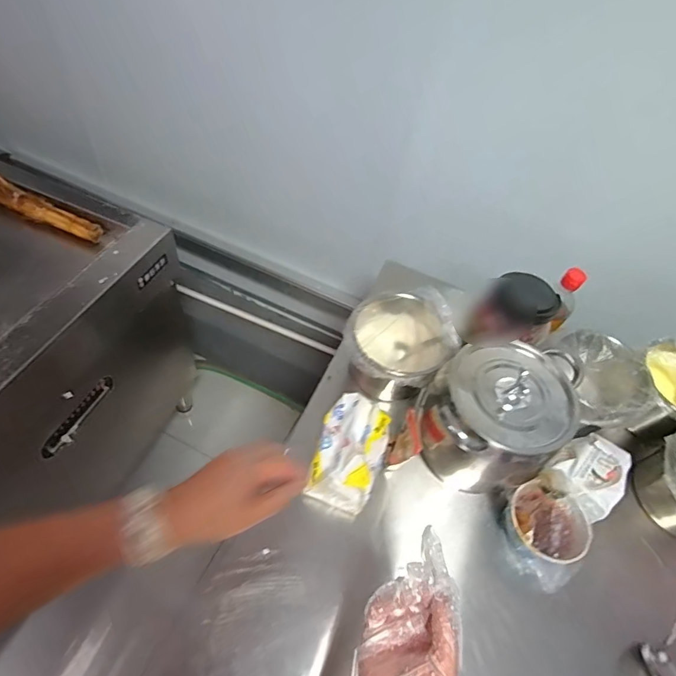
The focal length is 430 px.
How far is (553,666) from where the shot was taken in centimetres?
52.2

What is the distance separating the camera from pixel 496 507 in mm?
649

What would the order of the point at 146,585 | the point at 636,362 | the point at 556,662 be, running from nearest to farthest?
1. the point at 556,662
2. the point at 636,362
3. the point at 146,585

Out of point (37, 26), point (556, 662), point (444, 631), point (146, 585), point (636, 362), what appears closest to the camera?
point (444, 631)

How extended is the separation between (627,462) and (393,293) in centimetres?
41.8

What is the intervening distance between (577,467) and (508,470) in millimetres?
143

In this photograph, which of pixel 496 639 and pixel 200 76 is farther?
pixel 200 76

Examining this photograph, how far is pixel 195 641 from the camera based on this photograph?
0.49 metres

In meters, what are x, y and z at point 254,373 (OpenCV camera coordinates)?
(-0.281, 0.123, 1.447)

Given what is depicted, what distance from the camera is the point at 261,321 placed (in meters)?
1.44

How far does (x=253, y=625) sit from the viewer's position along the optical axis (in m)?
0.51

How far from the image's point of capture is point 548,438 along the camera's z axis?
526mm

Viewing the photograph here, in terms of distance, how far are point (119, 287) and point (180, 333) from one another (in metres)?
0.47

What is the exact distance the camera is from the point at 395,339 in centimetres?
74.5

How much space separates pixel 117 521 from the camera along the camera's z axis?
326 mm

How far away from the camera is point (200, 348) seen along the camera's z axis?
1.42 m

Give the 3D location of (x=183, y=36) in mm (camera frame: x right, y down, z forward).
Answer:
(-601, -1167, 1737)

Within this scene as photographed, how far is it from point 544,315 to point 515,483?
23.9 centimetres

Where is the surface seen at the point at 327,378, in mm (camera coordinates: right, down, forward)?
(-19, 71, 734)

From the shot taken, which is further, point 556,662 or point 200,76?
point 200,76

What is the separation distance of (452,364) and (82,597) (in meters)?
1.41

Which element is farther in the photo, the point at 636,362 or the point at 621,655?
the point at 636,362

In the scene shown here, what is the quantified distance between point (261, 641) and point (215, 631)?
0.188 feet
